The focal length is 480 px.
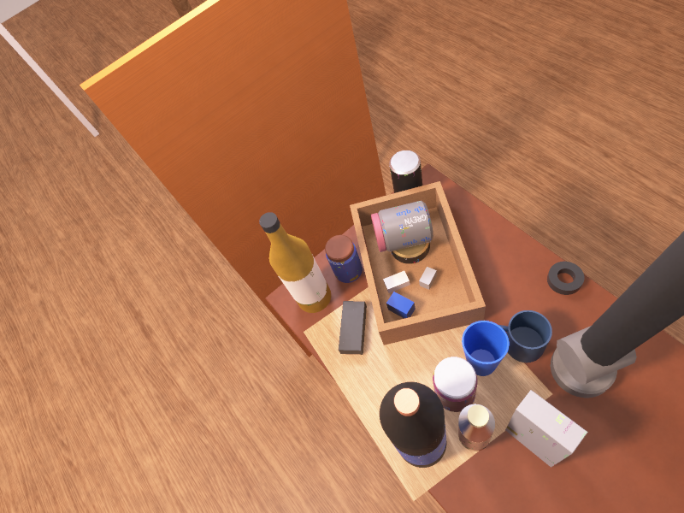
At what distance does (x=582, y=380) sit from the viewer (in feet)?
2.46

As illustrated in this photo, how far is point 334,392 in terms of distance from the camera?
1.85 m

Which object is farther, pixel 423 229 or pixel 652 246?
pixel 652 246

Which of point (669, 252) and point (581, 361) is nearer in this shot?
point (669, 252)

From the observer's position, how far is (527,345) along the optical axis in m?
0.89

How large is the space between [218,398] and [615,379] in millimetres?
1530

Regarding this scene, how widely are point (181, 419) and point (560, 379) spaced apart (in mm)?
1567

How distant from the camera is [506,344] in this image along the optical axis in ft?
2.60

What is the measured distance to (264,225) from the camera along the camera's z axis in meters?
0.77

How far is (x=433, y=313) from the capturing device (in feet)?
2.89

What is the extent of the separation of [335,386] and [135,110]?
4.339 ft

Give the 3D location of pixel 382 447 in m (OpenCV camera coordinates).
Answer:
(0.073, 0.342, 0.856)

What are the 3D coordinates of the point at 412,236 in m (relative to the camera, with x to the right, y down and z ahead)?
(0.139, -0.040, 0.939)

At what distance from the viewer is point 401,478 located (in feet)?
2.71

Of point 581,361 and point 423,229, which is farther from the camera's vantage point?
point 423,229

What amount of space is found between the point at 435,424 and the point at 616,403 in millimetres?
397

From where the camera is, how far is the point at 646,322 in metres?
0.55
